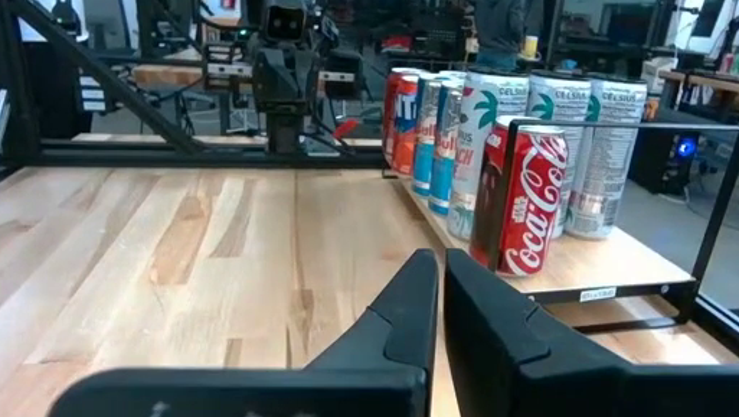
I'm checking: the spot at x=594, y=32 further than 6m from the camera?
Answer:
no
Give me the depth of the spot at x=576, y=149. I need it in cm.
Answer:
About 41.1cm.
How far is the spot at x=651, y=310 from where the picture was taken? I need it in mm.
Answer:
Its depth is about 423mm.
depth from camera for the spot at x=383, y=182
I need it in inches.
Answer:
I'd estimate 28.2in.
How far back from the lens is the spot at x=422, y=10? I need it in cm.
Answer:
385.2cm from the camera.
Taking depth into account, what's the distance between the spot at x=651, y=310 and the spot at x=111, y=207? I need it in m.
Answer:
0.605m
